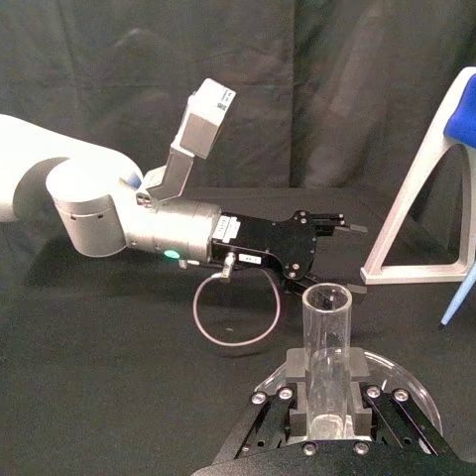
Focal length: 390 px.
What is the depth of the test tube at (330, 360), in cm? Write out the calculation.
Real span: about 1.6 cm
Endpoints: (303, 362), (349, 360)
Apparent span = sqrt((349 - 303)^2 + (362 - 360)^2) = 46 px
Depth = focal length * real span / apparent span = 390 * 1.6 / 46 = 13.6 cm
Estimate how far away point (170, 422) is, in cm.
32.1
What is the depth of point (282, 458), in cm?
9.9
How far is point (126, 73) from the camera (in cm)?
66.4
